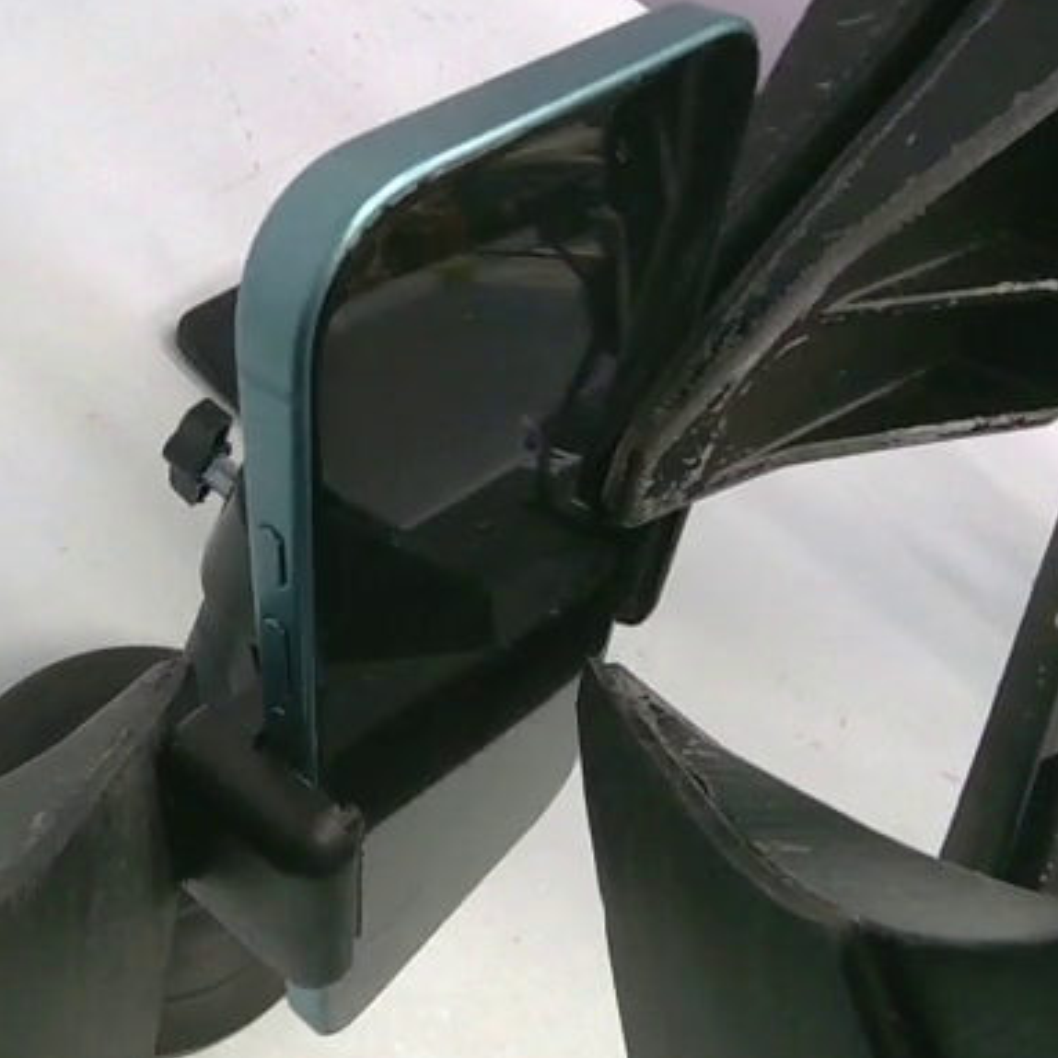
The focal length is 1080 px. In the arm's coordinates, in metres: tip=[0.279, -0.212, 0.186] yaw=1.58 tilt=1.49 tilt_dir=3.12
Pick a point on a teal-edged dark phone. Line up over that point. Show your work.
Teal-edged dark phone: pixel (451, 415)
Spot straight below the gripper: (391, 661)
Error right in the image ≈ -0.009 m, ignoring height (the point only appears right of the landing spot because of the viewpoint)
Error up in the image ≈ 0.006 m
Image right, in the arm's axes = (cos(yaw), sin(yaw)) = (cos(1.58), sin(1.58)) = (-0.009, 1.000)
Image up, in the arm's axes = (-sin(yaw), cos(yaw)) = (-1.000, -0.009)
Move = error right * image right + error up * image up = -0.009 * (-0.009, 1.000) + 0.006 * (-1.000, -0.009) = (-0.006, -0.009) m
Target = tip + move = (0.279, -0.212) + (-0.006, -0.009) = (0.273, -0.221) m
Distance to move = sqrt((-0.006)^2 + (-0.009)^2) = 0.011 m
Lined up before moving (within 0.02 m)? 0.011 < 0.02, so yes
